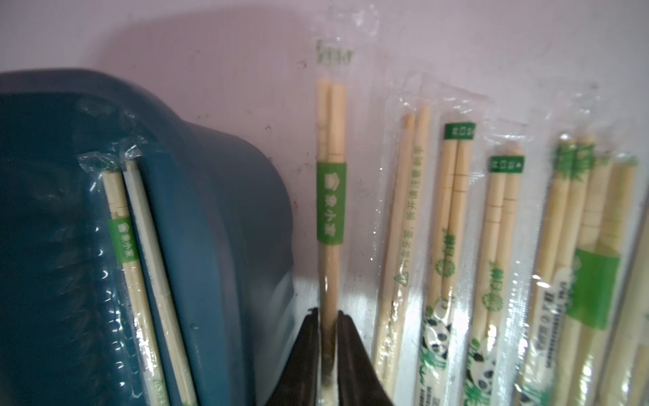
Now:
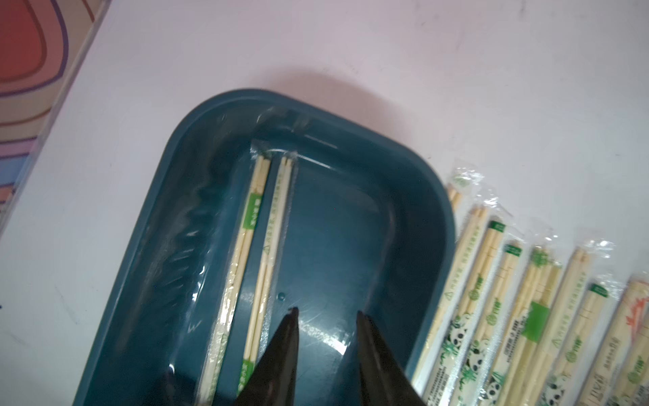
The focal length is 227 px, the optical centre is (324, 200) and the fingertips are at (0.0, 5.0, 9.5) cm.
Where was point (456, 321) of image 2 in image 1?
[428, 316]
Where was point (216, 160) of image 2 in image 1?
[46, 203]
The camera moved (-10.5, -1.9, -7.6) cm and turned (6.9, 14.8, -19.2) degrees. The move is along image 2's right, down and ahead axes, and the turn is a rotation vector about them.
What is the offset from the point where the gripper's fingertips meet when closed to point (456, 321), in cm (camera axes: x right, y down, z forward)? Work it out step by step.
Same point in image 1: (428, 316)
Lens distortion: small
Corrected for the turn = (428, 316) rotated by (-6.9, -14.8, 19.2) degrees = (322, 363)
Shift in x = 322 - 456 = -134 px
Pixels from centre = 322 - 324 = -2 px
Depth = (focal length * move right - pixels from centre * move ahead) / shift = (227 * (-10.5) - (-2) * (-7.6)) / (-134) = (-2383.5 - 15.2) / (-134) = -2398.7 / (-134) = 17.9 cm
Right of the camera ~ 10.4 cm
Down from the camera ~ 9.0 cm
Offset = (right, down, depth) - fingertips = (10.4, 9.0, 17.9) - (0.0, 5.0, 9.5) = (10.4, 4.0, 8.4) cm
Would closing now pinch that exact spot? no
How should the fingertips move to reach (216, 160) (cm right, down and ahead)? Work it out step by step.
Same point in image 1: (46, 203)
Lens distortion: small
Corrected for the turn = (46, 203) rotated by (-6.9, -14.8, 19.2) degrees = (-143, 89)
Shift in x = -143 - 216 = -359 px
Pixels from centre = -143 - 324 = -467 px
Depth = (focal length * move right - pixels from centre * move ahead) / shift = (227 * (-10.5) - (-467) * (-7.6)) / (-359) = (-2383.5 - 3549.2) / (-359) = -5932.7 / (-359) = 16.5 cm
Right of the camera ~ -7.9 cm
Down from the camera ~ -2.7 cm
Offset = (right, down, depth) - fingertips = (-7.9, -2.7, 16.5) - (0.0, 5.0, 9.5) = (-7.9, -7.7, 7.0) cm
Would closing now pinch that exact spot? no
